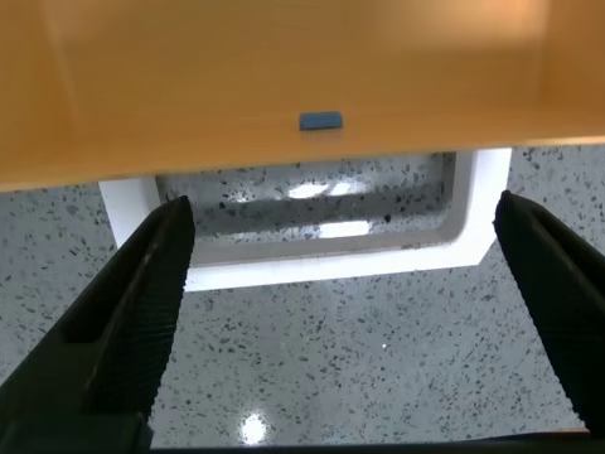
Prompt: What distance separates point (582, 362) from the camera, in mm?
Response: The camera is 79mm from point (582, 362).

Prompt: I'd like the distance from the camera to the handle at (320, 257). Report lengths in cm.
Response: Around 15.8cm.

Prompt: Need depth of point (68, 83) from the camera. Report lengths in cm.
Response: Close to 15.4cm.

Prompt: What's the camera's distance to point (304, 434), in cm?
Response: Its depth is about 24.2cm.

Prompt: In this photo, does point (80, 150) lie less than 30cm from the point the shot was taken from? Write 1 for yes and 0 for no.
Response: 1

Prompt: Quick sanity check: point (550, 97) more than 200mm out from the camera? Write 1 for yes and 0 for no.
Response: 0

